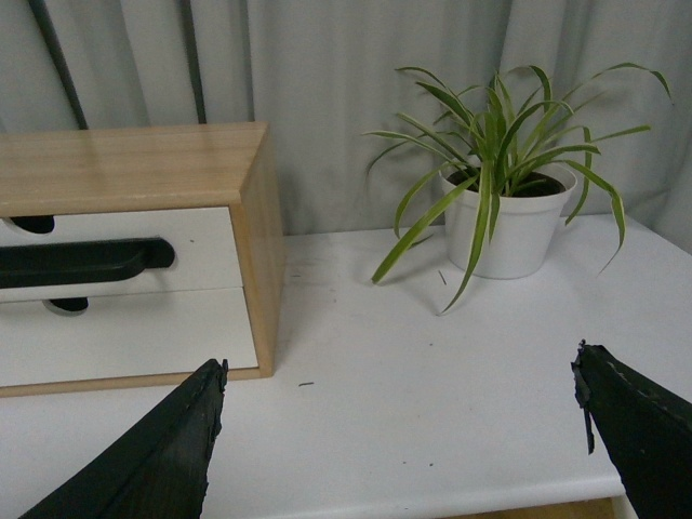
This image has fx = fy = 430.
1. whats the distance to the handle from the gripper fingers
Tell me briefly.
About 33.6cm from the handle.
